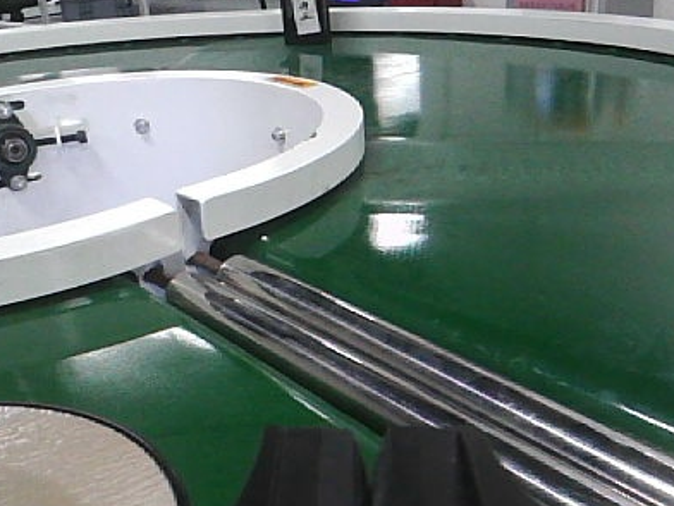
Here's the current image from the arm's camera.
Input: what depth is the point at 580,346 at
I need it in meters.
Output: 0.463
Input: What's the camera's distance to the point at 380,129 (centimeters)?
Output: 91.4
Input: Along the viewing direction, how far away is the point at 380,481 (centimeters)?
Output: 10.2
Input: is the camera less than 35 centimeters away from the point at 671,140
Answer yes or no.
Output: No
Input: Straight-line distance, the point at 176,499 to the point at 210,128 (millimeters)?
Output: 764
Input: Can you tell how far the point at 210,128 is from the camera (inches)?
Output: 41.2
